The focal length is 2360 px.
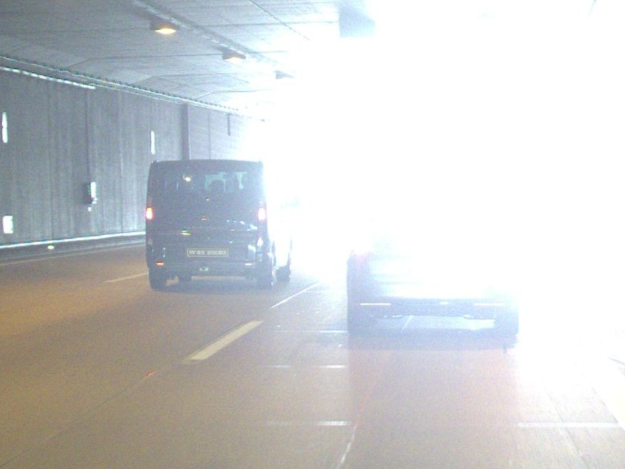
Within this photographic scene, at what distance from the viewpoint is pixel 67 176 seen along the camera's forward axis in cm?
5986

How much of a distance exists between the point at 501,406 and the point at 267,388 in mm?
2267

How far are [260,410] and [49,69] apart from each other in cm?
4228

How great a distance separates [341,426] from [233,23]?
3425 centimetres

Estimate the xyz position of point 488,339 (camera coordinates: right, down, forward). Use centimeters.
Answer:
(184, 109, 2463)

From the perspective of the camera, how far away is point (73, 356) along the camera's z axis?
21.8m

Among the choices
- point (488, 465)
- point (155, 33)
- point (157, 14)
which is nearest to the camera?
point (488, 465)

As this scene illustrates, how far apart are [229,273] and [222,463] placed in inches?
820

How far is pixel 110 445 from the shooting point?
46.9ft

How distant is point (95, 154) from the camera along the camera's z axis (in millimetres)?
63552

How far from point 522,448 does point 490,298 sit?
8.67m

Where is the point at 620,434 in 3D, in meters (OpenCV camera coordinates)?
(1.96, 1.27, 14.98)

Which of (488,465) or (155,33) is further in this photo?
(155,33)

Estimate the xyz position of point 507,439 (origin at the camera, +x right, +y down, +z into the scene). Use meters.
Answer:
(1.21, 1.26, 14.61)

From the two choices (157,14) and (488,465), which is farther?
(157,14)

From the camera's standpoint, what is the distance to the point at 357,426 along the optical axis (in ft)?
50.9

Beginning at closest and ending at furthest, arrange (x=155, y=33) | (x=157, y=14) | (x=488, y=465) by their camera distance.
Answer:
(x=488, y=465)
(x=157, y=14)
(x=155, y=33)

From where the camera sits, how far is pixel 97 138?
63.7 metres

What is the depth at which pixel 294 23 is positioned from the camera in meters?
49.6

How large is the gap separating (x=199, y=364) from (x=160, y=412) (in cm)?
437

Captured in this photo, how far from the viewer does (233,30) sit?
170 feet

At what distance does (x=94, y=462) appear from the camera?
13.4m
